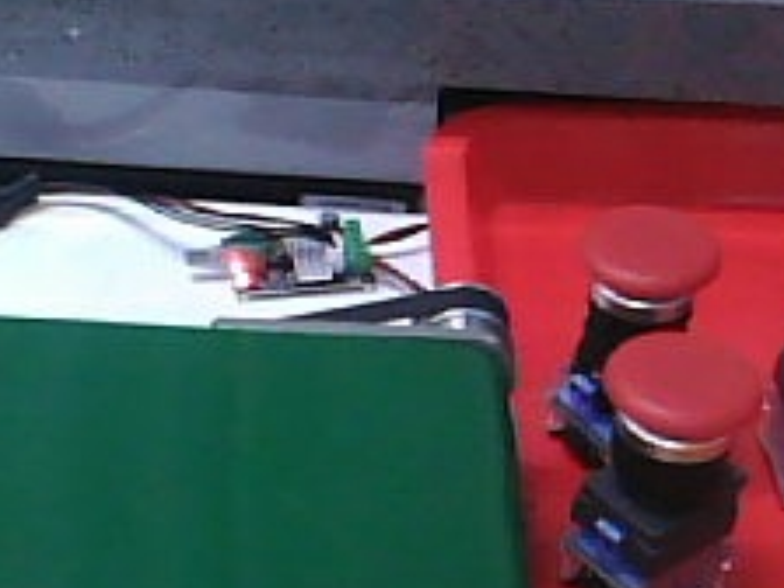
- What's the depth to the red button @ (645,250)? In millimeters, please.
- About 465 mm from the camera.
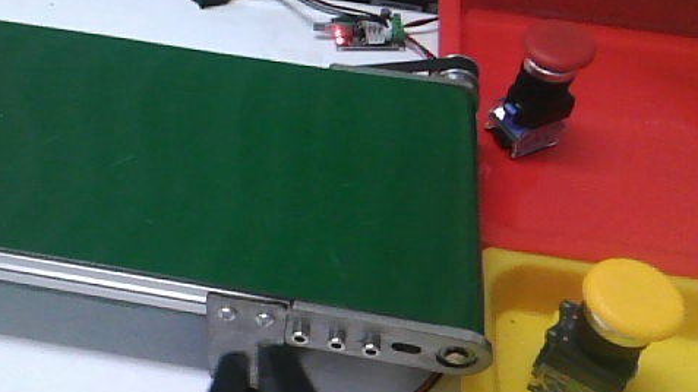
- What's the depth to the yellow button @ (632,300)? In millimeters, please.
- About 283 mm from the camera.
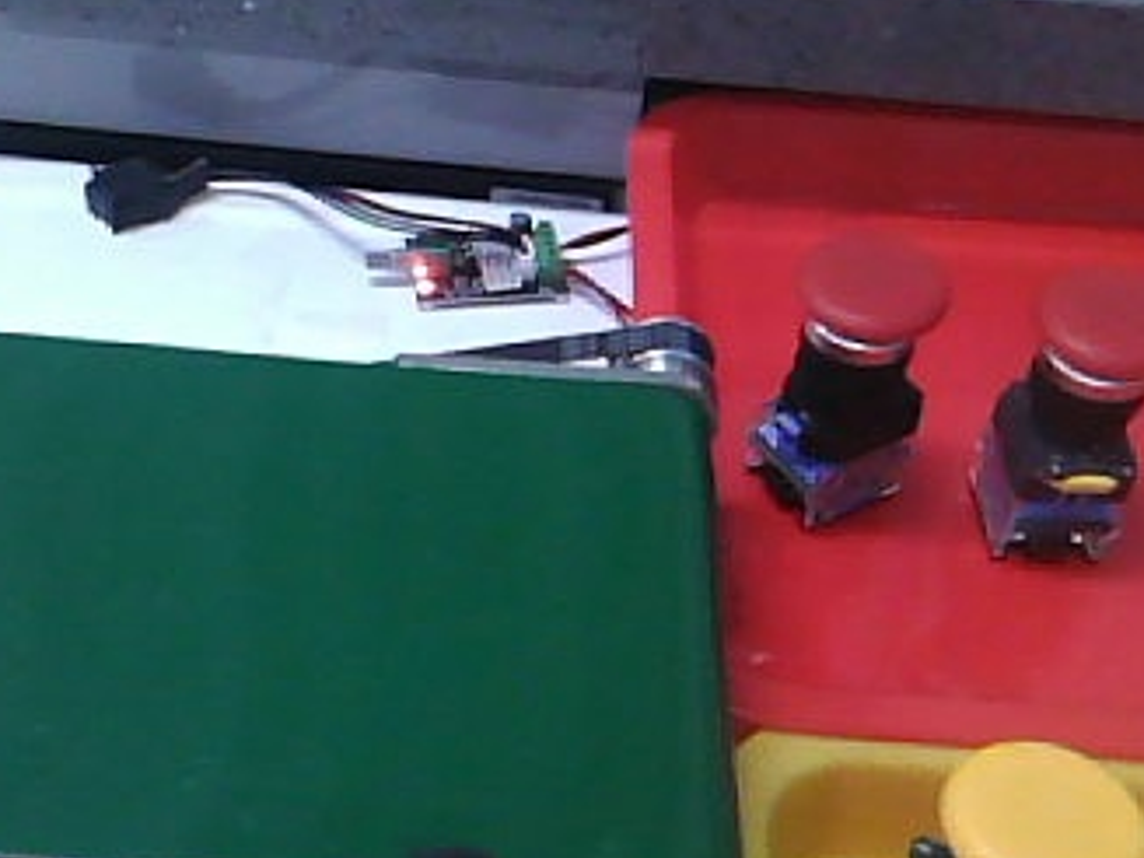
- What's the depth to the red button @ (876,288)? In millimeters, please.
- About 426 mm from the camera.
